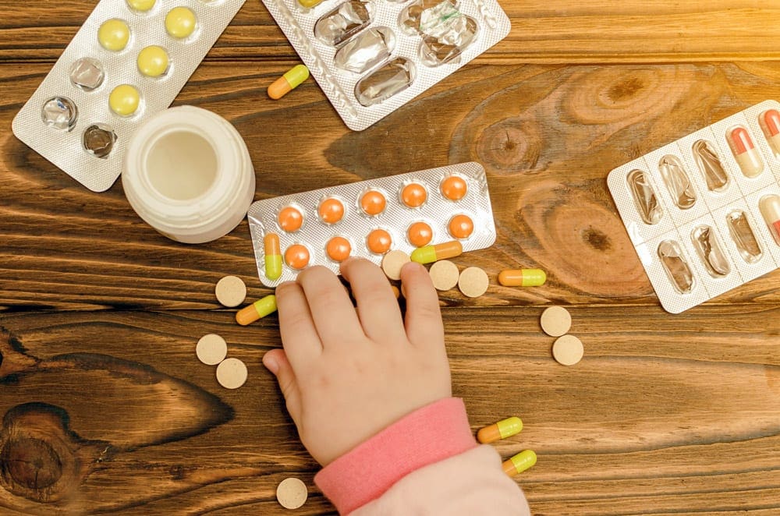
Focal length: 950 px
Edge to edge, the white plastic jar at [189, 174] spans 4.7 cm.
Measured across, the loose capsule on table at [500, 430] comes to 0.6 cm.
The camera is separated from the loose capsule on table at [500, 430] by 34.8 cm.
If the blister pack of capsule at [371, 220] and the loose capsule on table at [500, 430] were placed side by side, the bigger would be the blister pack of capsule.
